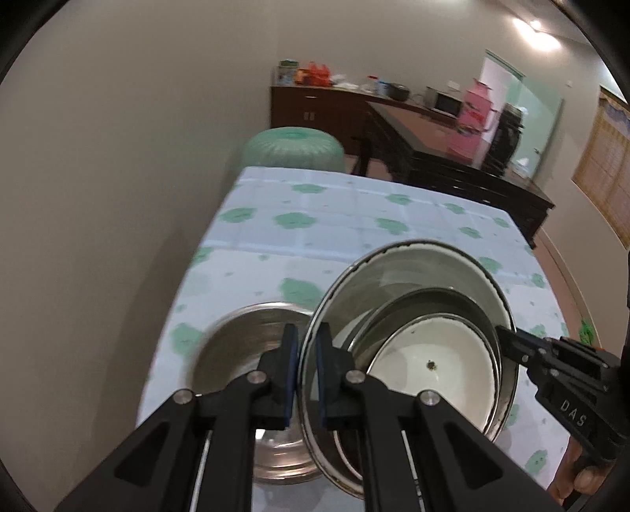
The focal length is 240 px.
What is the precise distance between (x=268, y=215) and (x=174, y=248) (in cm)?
48.6

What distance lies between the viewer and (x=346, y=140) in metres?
2.36

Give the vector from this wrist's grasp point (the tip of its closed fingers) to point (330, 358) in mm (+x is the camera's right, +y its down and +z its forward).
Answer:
(9, -1, -43)

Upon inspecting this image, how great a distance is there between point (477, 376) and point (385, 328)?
84mm

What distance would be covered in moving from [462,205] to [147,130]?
865 millimetres

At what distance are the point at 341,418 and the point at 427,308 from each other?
98 millimetres

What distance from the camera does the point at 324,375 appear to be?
0.260 feet

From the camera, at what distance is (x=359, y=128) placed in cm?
223.9

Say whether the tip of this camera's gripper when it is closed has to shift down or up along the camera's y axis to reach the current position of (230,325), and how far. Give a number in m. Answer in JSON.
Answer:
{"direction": "down", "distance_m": 0.022}

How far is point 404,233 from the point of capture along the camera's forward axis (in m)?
0.43

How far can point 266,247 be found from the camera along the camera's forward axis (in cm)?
37.6

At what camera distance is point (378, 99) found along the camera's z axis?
197.4 centimetres

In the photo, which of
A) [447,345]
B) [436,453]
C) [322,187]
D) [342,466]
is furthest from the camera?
[322,187]

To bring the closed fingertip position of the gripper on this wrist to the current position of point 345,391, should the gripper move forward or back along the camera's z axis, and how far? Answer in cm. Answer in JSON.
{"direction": "back", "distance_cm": 5.7}

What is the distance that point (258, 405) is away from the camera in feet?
0.23

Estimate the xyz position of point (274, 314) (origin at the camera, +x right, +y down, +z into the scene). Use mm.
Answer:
(-34, 47, 244)

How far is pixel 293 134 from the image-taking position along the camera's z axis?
3.736 ft

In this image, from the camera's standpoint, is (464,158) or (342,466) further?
(464,158)

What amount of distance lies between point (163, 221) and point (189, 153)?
0.29 metres

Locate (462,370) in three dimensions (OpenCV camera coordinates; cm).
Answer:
(10.7, 6.9, 13.0)

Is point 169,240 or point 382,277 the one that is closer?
point 382,277

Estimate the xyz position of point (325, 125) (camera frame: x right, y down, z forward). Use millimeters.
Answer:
(188, -1531, 2239)

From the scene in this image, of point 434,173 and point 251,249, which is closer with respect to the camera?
point 251,249

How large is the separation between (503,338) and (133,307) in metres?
0.71

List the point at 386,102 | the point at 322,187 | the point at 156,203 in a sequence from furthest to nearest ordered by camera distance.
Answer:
the point at 386,102
the point at 156,203
the point at 322,187

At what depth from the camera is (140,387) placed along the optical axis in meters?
0.49

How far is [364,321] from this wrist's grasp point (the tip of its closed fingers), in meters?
0.03
